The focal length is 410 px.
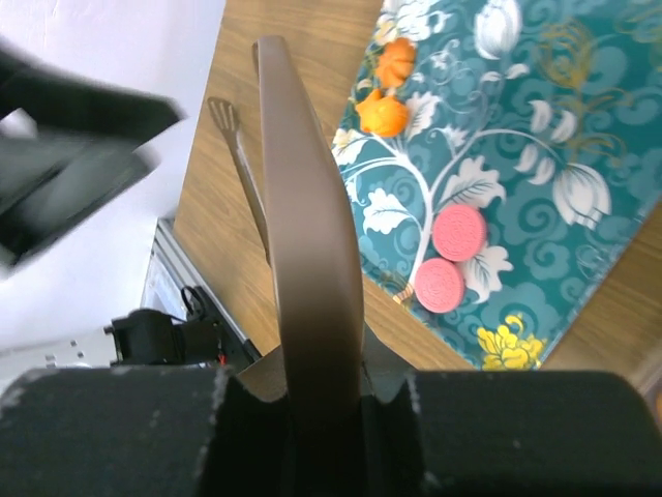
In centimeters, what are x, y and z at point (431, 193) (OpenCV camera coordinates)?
(8.1, -5.0, 34.0)

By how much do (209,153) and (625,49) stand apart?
1.815ft

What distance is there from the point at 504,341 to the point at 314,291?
273mm

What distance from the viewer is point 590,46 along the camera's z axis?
9.93 inches

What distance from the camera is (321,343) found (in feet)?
0.220

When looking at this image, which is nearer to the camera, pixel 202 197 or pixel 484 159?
pixel 484 159

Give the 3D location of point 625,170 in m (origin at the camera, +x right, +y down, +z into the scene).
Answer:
(0.175, -0.049, 0.242)

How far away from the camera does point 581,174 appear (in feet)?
0.849

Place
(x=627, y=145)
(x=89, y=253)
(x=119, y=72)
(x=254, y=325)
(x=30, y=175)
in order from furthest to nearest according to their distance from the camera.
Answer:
(x=89, y=253) > (x=119, y=72) > (x=254, y=325) > (x=627, y=145) > (x=30, y=175)

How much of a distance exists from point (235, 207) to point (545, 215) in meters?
0.428

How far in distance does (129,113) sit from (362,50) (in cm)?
24.9

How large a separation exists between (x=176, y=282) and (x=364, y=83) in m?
0.507

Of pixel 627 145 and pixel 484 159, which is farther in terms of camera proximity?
pixel 484 159

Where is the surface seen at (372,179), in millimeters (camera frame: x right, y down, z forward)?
(36, -69, 388)

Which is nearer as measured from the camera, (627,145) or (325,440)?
(325,440)

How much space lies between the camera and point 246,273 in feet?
1.869

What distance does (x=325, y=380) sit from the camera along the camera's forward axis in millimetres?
69

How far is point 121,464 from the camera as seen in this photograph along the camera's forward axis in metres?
0.037

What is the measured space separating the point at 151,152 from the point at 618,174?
0.687 metres

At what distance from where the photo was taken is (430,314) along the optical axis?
340mm

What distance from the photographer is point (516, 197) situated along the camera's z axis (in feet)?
0.949

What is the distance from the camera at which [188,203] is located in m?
0.704

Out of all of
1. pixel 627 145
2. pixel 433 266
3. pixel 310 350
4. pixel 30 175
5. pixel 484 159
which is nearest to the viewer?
pixel 310 350
